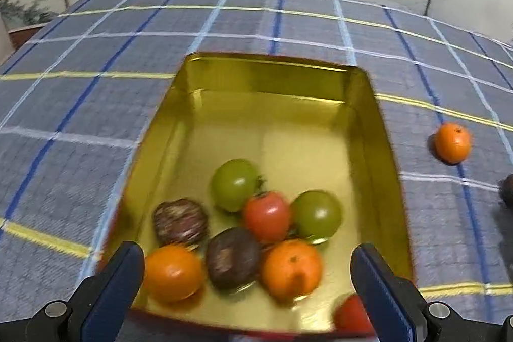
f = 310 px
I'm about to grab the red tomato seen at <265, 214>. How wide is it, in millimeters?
Approximately 30 mm
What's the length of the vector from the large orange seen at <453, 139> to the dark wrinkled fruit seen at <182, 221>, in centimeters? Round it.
Approximately 25 cm
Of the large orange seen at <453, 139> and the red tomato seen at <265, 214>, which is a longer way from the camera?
The large orange
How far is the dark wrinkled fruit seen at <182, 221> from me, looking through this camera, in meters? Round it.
Approximately 0.20 m
